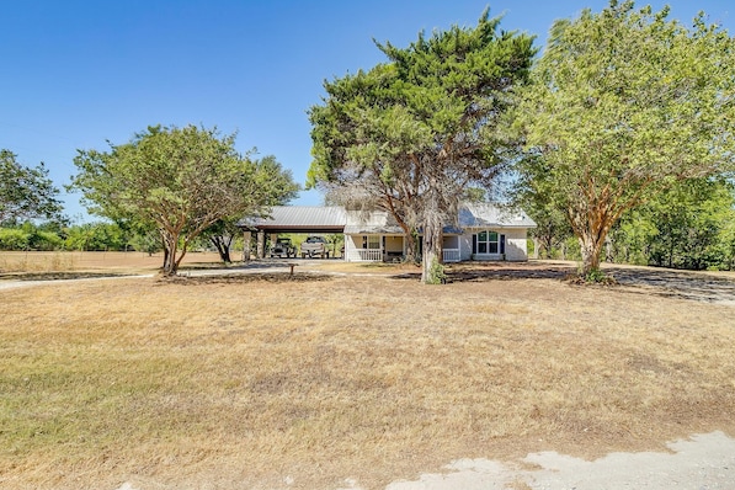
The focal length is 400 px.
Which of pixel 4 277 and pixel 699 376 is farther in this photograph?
pixel 4 277

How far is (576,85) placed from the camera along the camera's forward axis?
11.6 m

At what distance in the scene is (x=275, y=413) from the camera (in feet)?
15.6

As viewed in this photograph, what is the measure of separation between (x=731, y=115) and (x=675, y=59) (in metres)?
2.21

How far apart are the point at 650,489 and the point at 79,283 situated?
56.3 ft

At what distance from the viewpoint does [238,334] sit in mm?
7832

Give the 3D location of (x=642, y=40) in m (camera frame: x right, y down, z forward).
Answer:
(8.12, -6.06, 11.50)

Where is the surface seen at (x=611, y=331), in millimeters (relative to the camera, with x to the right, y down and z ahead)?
(4824, 1715, 7757)

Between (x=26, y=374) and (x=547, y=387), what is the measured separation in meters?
7.42

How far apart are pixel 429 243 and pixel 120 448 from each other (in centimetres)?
1252

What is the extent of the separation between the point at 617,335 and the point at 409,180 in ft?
39.8

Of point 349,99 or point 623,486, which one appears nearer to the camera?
point 623,486

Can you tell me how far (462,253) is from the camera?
95.0ft

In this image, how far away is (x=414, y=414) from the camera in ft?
15.5

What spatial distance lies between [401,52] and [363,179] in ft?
18.3

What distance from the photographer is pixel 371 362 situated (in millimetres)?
6268

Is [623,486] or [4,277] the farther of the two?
[4,277]

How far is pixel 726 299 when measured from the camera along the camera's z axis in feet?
37.5

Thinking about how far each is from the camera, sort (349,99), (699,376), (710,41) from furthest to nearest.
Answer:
(349,99) > (710,41) > (699,376)

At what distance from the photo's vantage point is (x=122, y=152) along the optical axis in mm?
14793

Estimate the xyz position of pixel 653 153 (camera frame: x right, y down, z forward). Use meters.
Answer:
(6.86, -2.20, 9.35)

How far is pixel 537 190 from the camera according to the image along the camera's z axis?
1470 centimetres

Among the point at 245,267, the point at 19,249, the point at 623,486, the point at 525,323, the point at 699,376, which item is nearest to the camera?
the point at 623,486
